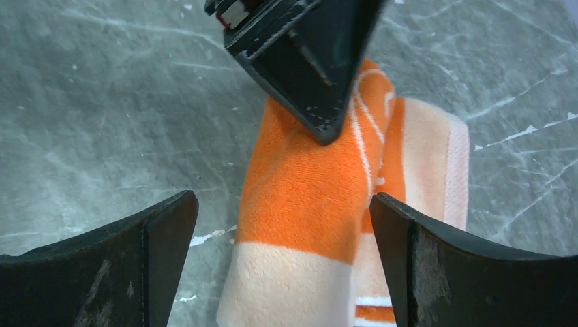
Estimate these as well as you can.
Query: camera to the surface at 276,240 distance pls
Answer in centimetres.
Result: 15.9 cm
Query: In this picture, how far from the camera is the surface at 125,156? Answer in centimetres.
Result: 21.3 cm
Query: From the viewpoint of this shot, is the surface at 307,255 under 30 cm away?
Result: yes
